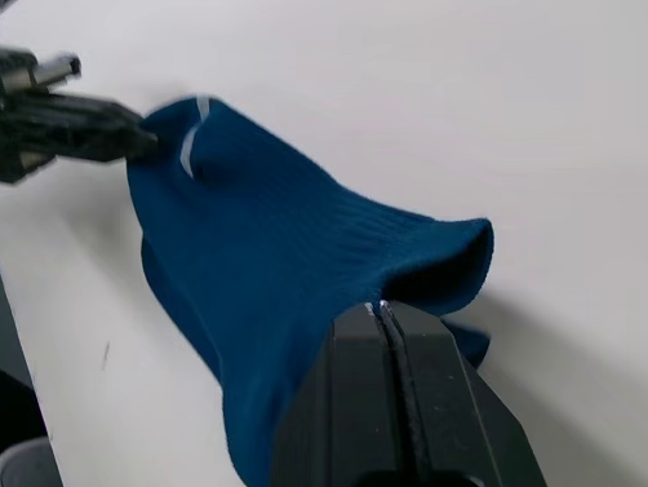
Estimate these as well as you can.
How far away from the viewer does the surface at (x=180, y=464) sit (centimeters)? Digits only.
19.5

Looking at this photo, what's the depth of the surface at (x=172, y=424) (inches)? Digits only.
8.1

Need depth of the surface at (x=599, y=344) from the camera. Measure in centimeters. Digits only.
15.2

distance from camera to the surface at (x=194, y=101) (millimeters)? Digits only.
280

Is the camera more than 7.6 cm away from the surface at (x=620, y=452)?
yes

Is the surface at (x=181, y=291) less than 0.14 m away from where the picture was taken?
no

